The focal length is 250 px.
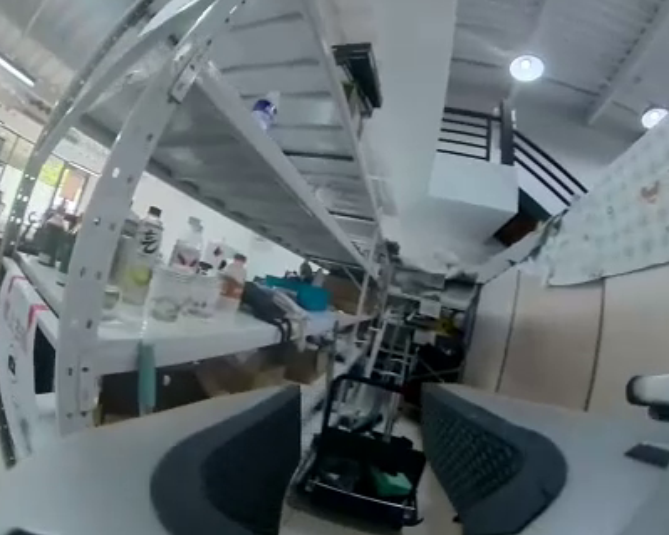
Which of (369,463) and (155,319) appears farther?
(369,463)

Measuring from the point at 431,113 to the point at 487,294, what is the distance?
5.313 ft

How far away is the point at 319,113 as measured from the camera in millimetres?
947

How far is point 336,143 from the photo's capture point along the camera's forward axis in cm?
114.0

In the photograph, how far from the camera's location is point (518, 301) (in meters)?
1.346

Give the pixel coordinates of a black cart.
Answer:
(364, 473)

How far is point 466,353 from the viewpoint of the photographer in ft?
7.383

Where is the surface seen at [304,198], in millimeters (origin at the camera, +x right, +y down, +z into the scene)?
(-91, -201, 728)

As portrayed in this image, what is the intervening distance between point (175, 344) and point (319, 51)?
81.7 centimetres

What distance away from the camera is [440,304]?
3411 mm

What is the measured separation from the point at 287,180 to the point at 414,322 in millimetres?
3290

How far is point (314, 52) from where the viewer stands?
639 mm

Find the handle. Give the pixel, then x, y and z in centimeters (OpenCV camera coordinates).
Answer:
(145,373), at (-27.0, 14.9, 30.6)

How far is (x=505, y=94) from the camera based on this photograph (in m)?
3.810

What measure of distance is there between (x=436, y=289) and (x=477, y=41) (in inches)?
171.02

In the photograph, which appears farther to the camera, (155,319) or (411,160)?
(411,160)

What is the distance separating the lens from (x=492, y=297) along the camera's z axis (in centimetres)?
191.5

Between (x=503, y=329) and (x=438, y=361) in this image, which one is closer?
(x=503, y=329)

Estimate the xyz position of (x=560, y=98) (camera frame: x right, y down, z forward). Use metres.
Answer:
(4.390, -3.389, 3.230)
